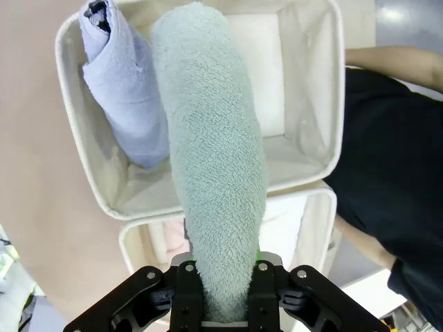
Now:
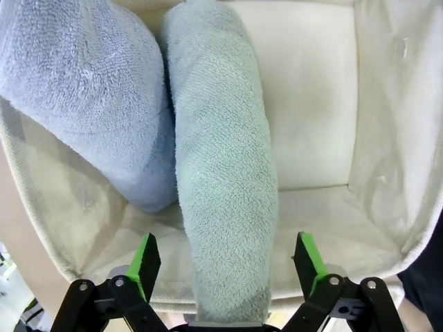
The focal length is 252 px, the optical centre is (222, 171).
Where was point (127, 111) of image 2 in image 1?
[149, 90]
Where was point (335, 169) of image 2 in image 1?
[273, 124]
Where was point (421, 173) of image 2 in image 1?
[325, 112]
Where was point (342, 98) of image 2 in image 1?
[273, 75]
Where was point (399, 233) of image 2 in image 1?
[321, 155]
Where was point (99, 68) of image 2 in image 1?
[141, 66]
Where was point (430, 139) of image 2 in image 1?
[327, 91]
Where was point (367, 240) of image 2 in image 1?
[300, 162]
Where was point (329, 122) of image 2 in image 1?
[265, 92]
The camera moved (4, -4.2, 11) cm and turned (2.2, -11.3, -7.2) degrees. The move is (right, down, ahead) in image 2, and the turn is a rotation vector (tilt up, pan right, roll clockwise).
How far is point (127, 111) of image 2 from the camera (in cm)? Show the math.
Same point in image 1: (149, 90)
Lens distortion: too large to triangulate
Depth ~ 13.5 cm
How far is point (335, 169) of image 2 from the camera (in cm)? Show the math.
Same point in image 1: (273, 124)
Lens distortion: too large to triangulate
Depth ~ 25.8 cm
